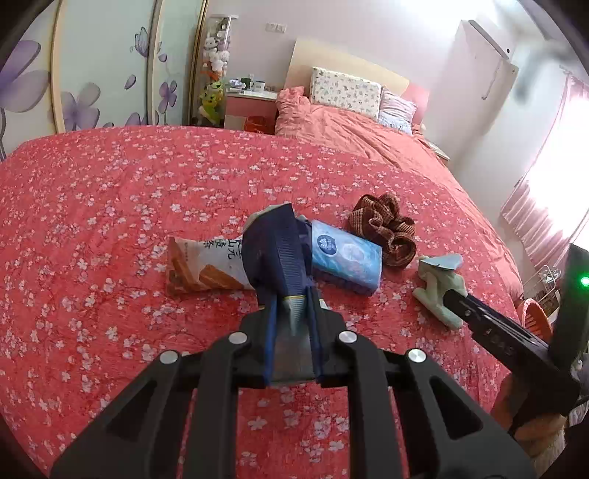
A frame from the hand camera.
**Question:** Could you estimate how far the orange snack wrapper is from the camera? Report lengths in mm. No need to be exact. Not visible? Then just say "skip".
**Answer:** About 152 mm.

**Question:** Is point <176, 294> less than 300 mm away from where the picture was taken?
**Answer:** yep

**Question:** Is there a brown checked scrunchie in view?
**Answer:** yep

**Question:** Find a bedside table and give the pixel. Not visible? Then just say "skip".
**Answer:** <250, 106>

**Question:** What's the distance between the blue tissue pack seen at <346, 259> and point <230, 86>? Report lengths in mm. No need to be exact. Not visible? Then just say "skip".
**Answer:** It's about 1940 mm.

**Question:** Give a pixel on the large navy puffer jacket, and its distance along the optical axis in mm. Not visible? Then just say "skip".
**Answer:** skip

